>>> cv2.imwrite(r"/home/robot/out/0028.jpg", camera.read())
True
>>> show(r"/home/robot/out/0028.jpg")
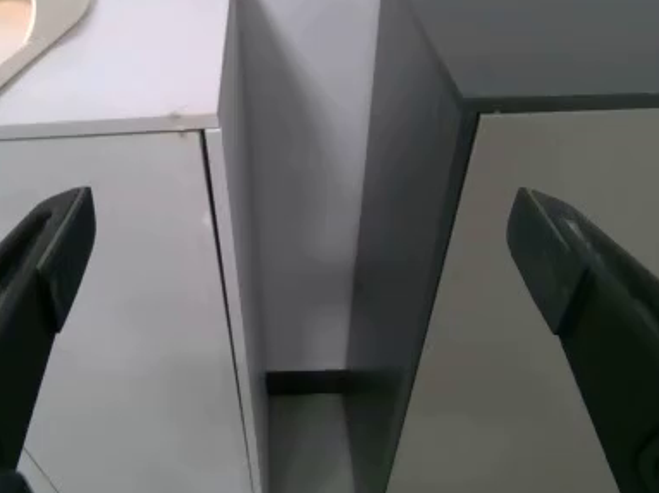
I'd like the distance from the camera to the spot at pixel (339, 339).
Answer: 89.5 centimeters.
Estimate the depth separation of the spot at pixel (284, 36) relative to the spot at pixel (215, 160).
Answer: 21.3 centimeters.
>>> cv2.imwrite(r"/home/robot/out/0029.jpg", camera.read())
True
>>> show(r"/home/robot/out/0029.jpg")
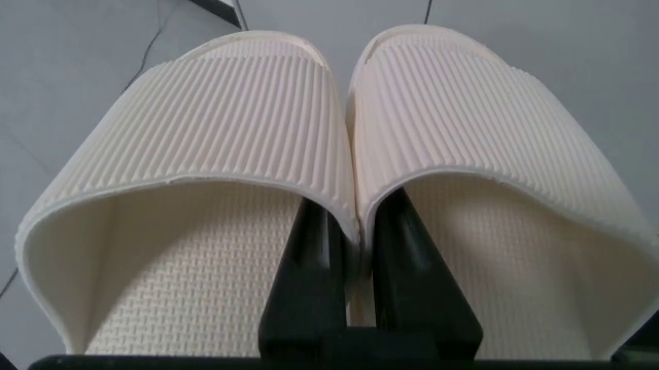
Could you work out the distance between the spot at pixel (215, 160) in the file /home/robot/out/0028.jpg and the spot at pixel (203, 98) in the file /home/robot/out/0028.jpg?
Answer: 3.9 centimeters.
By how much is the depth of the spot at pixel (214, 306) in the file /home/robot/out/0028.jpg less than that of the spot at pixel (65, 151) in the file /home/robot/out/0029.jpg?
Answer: 47.3 centimeters.
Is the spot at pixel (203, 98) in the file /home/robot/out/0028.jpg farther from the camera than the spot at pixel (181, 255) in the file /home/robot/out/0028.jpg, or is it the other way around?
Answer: The spot at pixel (181, 255) in the file /home/robot/out/0028.jpg.
